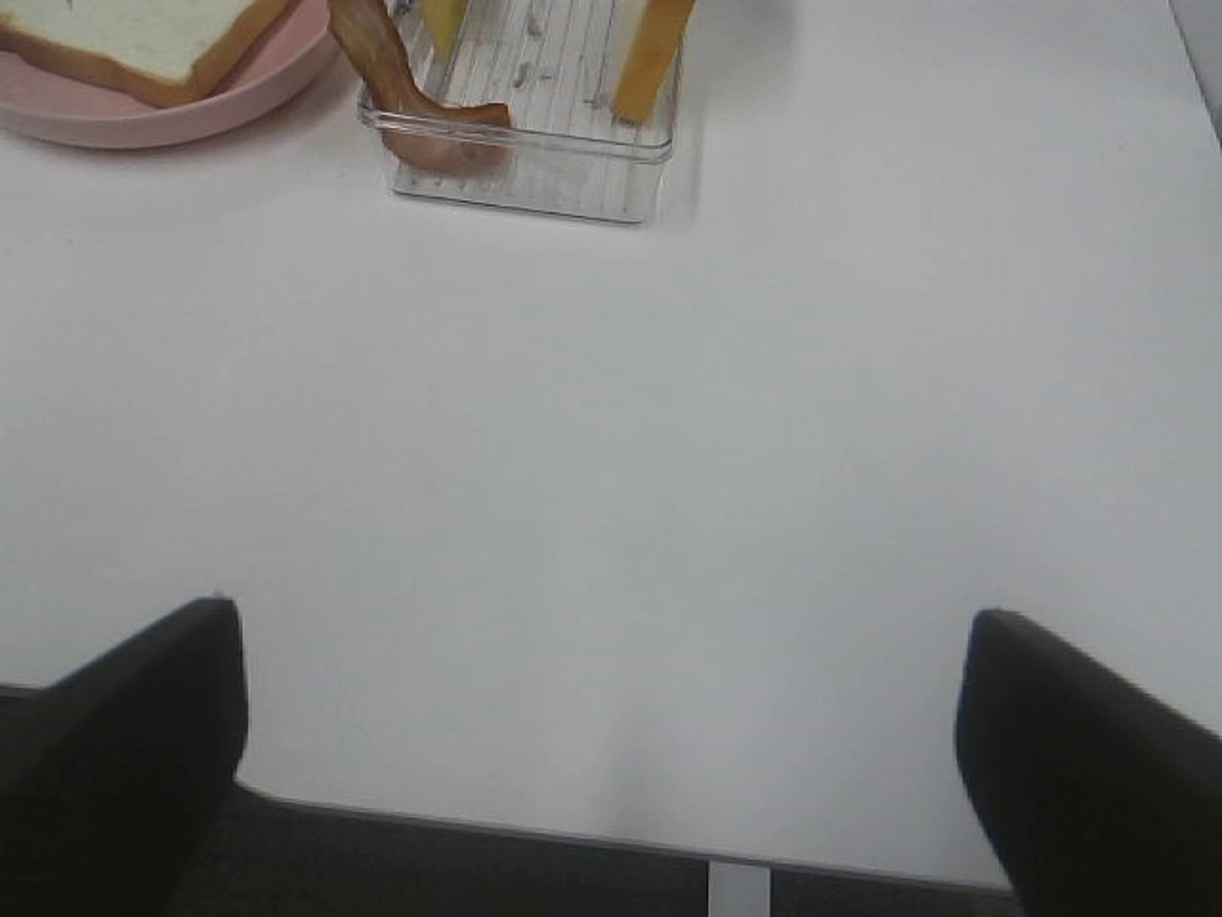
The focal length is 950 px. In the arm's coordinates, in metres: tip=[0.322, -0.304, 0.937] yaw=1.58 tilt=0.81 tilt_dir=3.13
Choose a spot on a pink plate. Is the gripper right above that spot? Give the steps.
Pink plate: at (58, 109)
Where the gripper would land: (582, 797)
Error right in the image ≈ -0.238 m
Error up in the image ≈ 0.290 m
Image right, in the arm's axes = (cos(yaw), sin(yaw)) = (cos(1.58), sin(1.58)) = (-0.009, 1.000)
Image up, in the arm's axes = (-sin(yaw), cos(yaw)) = (-1.000, -0.009)
Move = error right · image right + error up · image up = -0.238 · (-0.009, 1.000) + 0.290 · (-1.000, -0.009) = (-0.288, -0.241) m
Target = tip + move = (0.322, -0.304) + (-0.288, -0.241) = (0.034, -0.545) m
Distance to move = √((-0.288)² + (-0.241)²) = 0.376 m
Lined up (within 0.02 m)? 0.376 ≥ 0.02, so no
